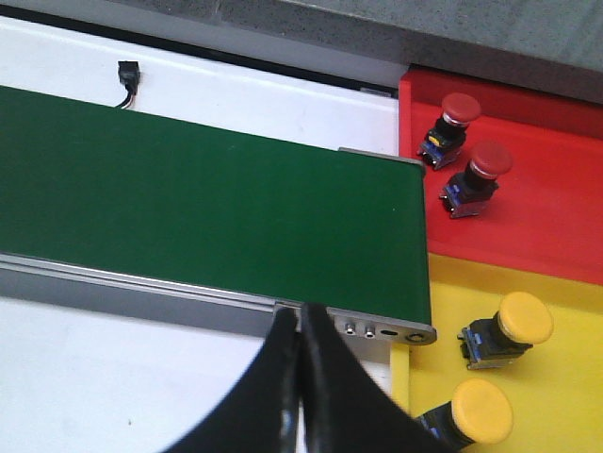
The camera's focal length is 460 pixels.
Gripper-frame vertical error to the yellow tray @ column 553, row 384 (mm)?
188 mm down

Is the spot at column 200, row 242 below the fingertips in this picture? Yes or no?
No

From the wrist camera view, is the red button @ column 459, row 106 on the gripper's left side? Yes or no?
No

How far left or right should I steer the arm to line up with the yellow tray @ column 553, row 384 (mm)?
200 mm right

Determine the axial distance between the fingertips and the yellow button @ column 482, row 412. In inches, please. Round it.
5 in

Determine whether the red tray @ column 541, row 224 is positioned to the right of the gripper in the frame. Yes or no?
Yes

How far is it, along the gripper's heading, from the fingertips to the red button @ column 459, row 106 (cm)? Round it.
36 cm

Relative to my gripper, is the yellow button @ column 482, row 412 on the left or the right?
Right

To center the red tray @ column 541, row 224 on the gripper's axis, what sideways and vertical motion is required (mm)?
242 mm right and 105 mm down

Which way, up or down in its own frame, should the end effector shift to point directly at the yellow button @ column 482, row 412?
Down

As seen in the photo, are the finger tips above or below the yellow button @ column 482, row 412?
Above

